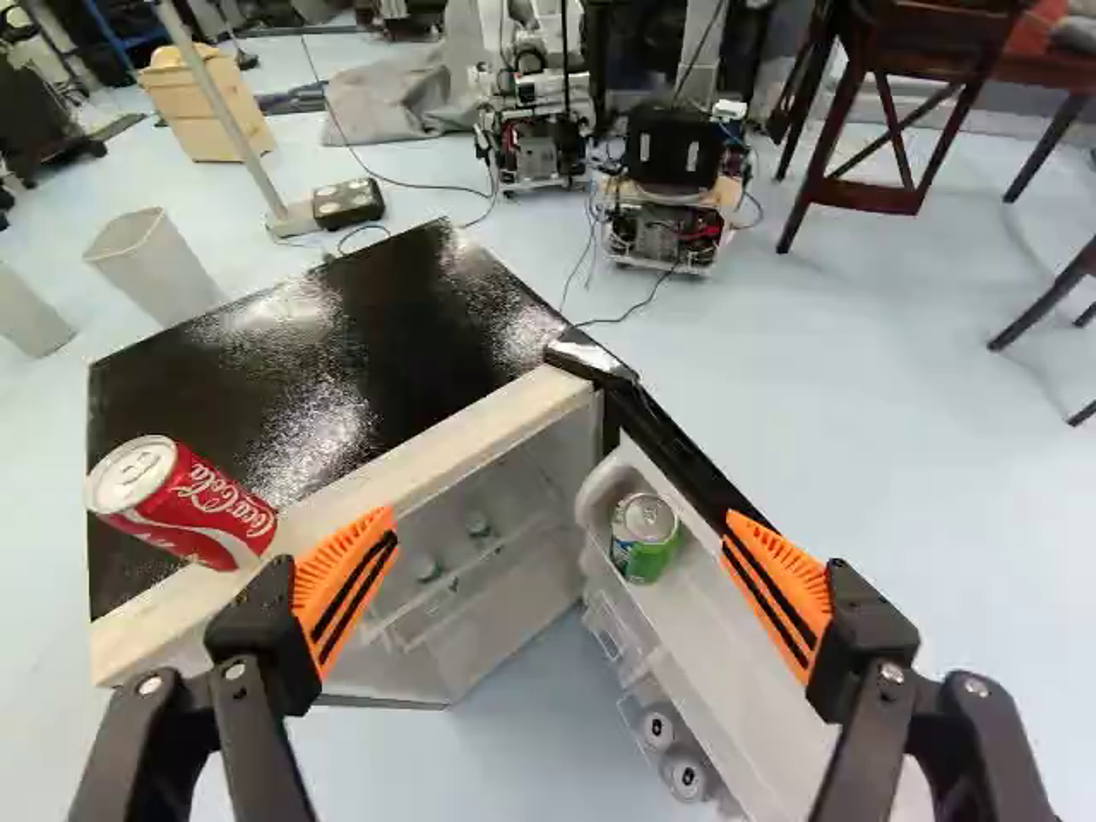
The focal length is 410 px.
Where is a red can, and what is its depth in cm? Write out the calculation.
Position in the image: (194, 504)
Endpoints: (156, 547), (208, 463)
Apparent size = sqrt((208 - 156)^2 + (547 - 463)^2) = 99 px
Actual size: about 5.9 cm
Depth = focal length * actual size / apparent size = 410 * 5.9 / 99 = 24.4 cm
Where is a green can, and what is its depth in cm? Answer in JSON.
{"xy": [644, 542], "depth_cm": 35.9}
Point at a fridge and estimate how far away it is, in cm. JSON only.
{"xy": [393, 324], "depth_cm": 46.1}
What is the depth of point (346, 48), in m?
4.263
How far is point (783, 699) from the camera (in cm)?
35.1
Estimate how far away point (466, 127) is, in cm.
276.7
